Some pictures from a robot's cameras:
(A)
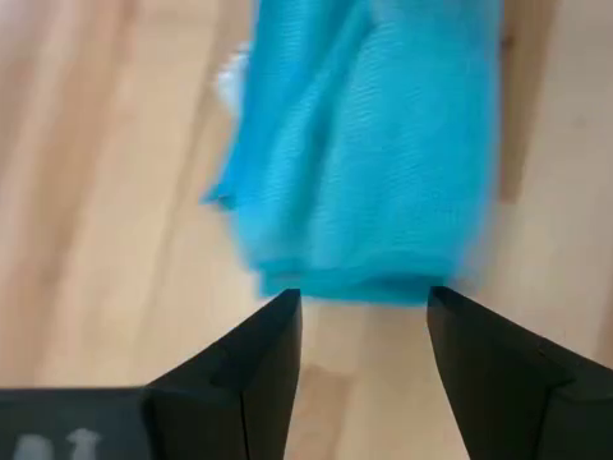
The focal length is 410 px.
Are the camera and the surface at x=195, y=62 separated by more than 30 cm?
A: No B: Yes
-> A
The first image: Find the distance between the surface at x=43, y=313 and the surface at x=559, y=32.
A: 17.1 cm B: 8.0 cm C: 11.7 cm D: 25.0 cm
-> D
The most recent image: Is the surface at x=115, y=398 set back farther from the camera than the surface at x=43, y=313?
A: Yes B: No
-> B
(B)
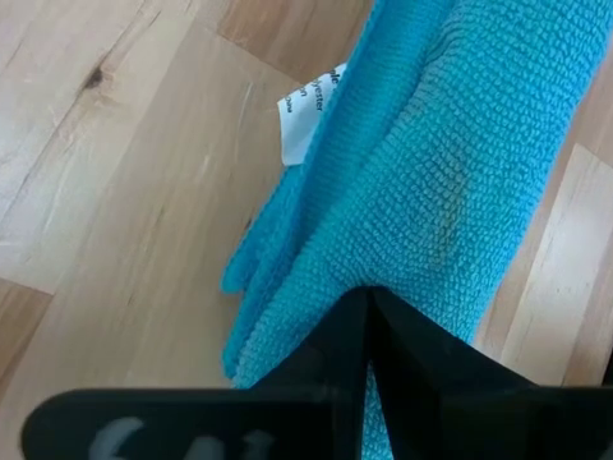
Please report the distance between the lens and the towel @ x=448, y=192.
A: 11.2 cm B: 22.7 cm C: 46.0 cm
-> A
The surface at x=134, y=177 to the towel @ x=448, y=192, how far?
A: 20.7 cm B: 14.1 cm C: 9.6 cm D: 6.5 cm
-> C
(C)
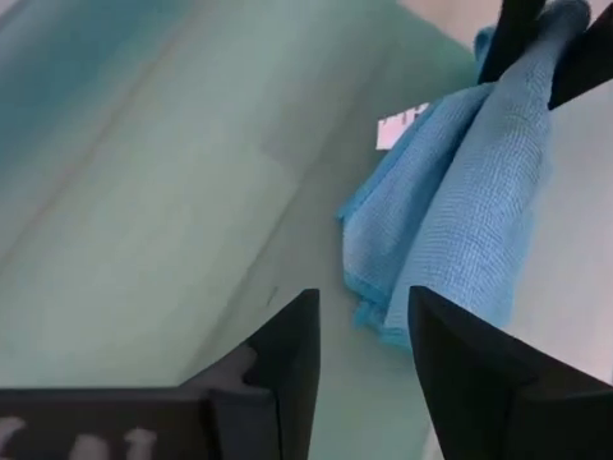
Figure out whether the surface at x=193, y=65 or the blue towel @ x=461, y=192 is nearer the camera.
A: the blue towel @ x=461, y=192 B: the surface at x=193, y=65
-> A
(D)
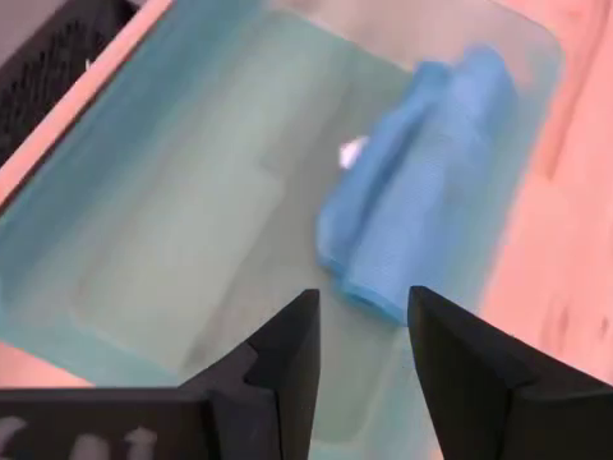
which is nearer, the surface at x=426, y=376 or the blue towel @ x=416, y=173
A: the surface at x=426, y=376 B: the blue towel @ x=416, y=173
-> A
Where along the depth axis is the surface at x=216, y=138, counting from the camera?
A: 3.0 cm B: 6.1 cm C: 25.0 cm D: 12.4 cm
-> C
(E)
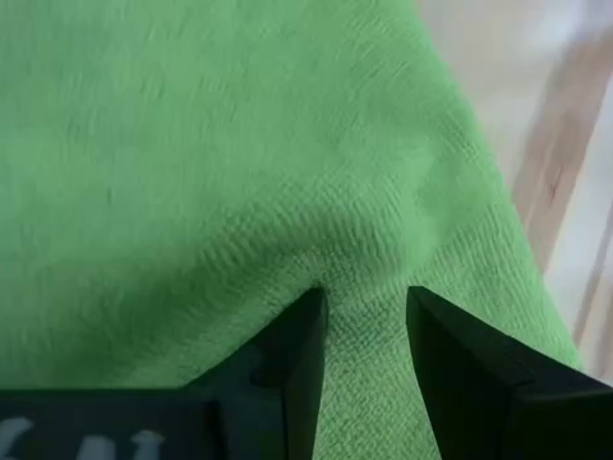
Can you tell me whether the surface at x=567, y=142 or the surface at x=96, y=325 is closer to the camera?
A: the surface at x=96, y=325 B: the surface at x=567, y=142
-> A
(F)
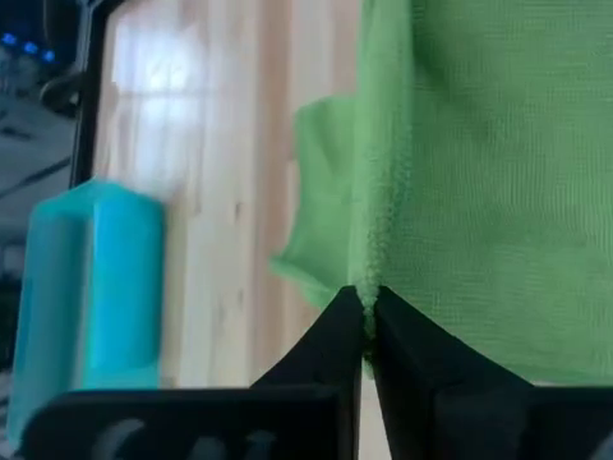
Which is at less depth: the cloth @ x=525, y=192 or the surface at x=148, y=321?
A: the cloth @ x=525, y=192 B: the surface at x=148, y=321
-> A
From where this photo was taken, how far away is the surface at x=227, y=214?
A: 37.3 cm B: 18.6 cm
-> A
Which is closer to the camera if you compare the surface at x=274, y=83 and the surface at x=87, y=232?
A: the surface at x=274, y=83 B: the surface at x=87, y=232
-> A
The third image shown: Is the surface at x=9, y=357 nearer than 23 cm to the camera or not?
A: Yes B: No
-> A
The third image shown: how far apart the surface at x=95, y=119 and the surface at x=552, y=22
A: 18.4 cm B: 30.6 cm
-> A
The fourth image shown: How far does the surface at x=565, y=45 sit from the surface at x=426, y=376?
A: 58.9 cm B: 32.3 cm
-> B
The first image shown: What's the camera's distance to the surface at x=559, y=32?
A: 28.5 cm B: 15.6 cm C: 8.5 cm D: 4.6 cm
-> B
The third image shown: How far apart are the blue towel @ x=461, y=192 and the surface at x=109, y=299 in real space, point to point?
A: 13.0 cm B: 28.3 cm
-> A
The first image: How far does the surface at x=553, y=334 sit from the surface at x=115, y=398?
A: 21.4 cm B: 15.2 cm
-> B
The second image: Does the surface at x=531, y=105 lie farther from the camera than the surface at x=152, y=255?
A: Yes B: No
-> B
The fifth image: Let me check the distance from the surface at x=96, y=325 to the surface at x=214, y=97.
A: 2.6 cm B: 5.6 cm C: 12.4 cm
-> B
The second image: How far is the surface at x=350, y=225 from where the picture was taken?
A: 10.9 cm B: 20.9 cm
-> A
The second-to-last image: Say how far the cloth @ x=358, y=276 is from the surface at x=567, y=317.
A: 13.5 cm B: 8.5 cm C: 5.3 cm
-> A
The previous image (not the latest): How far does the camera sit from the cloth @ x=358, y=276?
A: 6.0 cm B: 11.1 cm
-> B
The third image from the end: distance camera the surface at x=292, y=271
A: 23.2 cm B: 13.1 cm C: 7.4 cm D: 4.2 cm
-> A
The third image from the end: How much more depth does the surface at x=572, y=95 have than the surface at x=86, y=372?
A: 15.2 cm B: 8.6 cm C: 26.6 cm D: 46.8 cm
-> B
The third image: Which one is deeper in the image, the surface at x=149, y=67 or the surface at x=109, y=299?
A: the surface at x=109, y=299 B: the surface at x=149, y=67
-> B
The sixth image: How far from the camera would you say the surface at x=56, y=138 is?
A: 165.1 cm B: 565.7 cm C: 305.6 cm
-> C
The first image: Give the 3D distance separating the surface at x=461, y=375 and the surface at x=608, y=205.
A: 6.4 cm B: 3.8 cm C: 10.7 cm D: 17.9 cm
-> C
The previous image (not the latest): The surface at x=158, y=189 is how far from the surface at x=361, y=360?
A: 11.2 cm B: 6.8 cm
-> B
